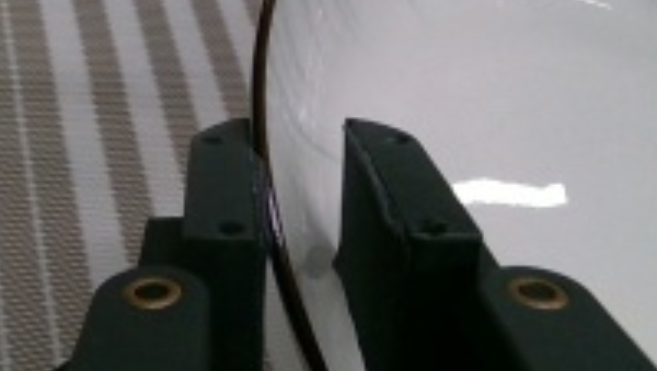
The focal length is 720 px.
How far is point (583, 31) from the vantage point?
0.18 meters

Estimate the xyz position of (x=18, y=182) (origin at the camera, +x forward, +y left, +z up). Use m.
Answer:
(0.195, 0.089, 0.001)

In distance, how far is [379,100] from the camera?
145 millimetres

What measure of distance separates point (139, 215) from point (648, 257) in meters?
0.13

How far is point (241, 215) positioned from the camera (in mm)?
78

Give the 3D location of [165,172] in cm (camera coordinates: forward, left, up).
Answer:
(21.9, 5.1, 0.4)

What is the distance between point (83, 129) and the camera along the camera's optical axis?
213mm

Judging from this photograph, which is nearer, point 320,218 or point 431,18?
point 320,218

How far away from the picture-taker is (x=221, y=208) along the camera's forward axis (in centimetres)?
7.9

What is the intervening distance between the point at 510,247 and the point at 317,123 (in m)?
0.04

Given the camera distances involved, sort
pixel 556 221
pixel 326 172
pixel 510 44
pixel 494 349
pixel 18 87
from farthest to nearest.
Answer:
pixel 18 87
pixel 510 44
pixel 556 221
pixel 326 172
pixel 494 349

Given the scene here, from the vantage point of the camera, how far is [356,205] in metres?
0.09

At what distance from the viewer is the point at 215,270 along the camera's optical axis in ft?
0.24

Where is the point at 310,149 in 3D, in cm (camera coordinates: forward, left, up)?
(12.1, 0.3, 0.6)

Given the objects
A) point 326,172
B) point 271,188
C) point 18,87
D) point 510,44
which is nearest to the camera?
point 271,188

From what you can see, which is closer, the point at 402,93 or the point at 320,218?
the point at 320,218

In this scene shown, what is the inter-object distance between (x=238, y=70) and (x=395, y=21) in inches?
4.19

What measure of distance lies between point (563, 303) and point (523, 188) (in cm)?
8.3

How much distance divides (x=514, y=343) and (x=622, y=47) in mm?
137

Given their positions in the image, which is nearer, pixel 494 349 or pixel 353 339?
pixel 494 349

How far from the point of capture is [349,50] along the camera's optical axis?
0.14 meters

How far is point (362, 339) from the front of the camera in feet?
0.29

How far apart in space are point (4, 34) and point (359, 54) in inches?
5.27
